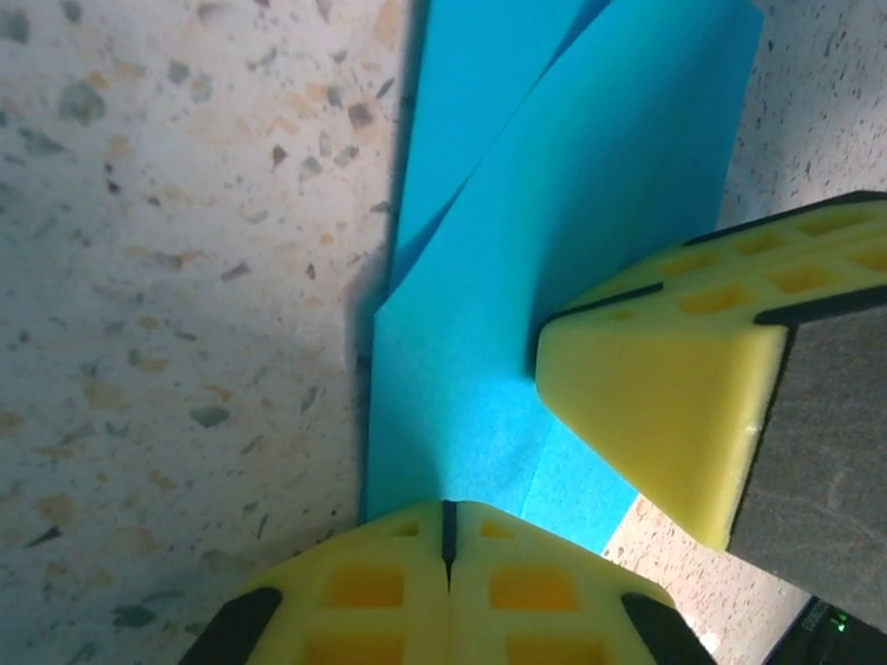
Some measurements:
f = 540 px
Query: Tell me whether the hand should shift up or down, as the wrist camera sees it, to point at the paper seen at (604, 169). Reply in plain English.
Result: Up, in the camera frame.
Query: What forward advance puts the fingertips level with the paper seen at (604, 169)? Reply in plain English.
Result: Estimated 30 mm.
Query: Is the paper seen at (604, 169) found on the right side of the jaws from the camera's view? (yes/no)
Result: Yes.
